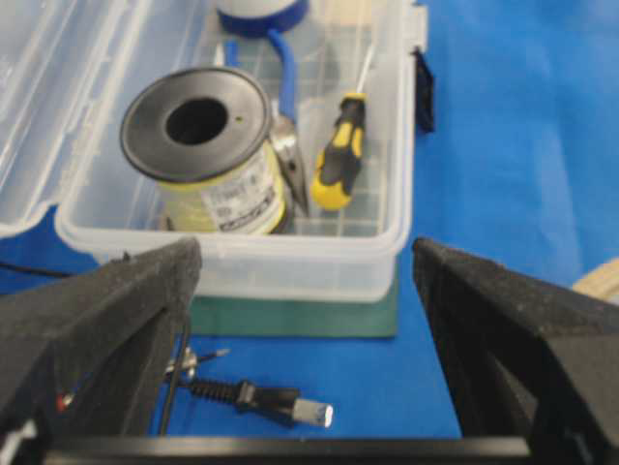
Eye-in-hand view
sensor-to-box at (x=289, y=262) distance (mm) = 320
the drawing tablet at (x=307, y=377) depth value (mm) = not in this picture
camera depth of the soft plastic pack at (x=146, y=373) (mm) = no soft plastic pack in this image
